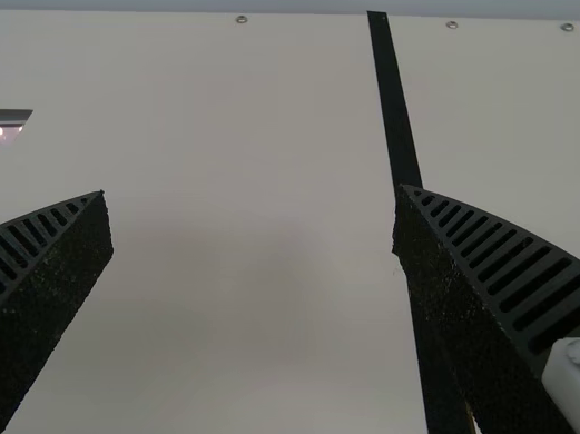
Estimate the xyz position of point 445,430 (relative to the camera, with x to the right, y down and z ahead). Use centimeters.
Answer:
(8.6, 11.8, 24.5)

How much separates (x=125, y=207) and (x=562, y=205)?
1.119 feet

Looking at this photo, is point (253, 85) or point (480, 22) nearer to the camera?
point (253, 85)

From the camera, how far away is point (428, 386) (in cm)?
26.0

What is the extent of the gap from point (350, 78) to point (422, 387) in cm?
30.1

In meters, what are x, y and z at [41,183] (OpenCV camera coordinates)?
(-0.202, -0.028, 0.347)

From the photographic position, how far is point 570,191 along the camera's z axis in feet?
1.156

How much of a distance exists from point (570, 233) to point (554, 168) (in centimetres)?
6.6

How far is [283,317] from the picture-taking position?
285mm

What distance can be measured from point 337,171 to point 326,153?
2.4 centimetres

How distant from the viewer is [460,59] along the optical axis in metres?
0.458

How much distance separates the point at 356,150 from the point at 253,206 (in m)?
0.107

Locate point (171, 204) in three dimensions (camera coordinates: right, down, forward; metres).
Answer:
(-0.092, -0.010, 0.338)

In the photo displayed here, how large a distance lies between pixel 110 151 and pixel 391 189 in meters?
0.238

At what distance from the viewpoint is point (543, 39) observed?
0.485m

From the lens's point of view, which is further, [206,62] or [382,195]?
[206,62]

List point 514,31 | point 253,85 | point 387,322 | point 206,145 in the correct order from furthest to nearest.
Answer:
point 514,31 → point 253,85 → point 206,145 → point 387,322

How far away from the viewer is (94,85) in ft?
1.384

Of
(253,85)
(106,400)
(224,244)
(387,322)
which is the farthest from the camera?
(253,85)

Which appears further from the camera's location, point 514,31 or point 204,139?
point 514,31

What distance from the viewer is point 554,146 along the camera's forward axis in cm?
38.3

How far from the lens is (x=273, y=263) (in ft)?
1.017

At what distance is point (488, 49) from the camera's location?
1.547 ft
